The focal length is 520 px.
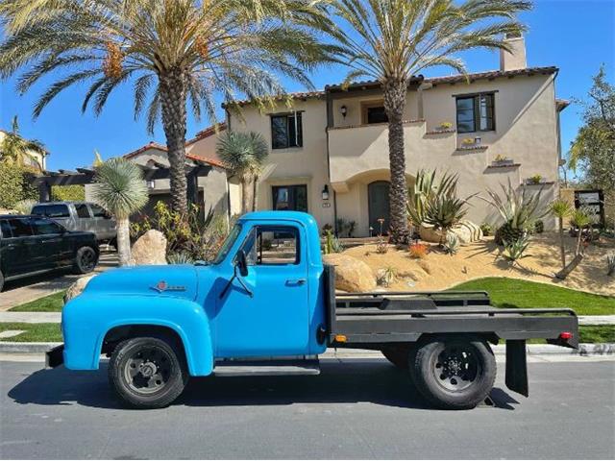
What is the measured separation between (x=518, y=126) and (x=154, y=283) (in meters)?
18.3

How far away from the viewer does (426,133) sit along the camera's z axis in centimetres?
1927

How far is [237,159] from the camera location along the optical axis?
19.3 m

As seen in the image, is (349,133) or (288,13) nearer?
(288,13)

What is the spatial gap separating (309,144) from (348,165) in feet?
9.04

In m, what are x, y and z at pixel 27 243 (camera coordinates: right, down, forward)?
(-6.86, 0.32, 12.75)

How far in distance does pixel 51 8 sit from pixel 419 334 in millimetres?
10049

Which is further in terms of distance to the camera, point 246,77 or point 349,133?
point 349,133

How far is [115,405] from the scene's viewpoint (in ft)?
17.6

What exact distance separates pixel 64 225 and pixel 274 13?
30.6 feet

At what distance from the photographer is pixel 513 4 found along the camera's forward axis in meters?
14.6

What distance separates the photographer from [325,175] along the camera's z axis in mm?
21656

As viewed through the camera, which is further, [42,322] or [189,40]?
[189,40]

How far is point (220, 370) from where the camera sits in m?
5.19

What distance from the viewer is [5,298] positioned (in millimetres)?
12320

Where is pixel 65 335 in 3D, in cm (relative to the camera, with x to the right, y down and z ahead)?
(-240, 104, 517)

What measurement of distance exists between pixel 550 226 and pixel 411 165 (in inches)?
209

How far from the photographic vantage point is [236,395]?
5.80m

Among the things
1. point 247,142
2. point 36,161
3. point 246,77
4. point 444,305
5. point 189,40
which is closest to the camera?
point 444,305

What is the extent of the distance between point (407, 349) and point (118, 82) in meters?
13.3

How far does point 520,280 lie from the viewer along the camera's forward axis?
1288cm

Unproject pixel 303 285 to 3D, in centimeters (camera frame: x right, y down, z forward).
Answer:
(-4, 56, 526)

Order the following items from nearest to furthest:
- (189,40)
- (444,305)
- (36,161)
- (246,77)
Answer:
(444,305) < (189,40) < (246,77) < (36,161)
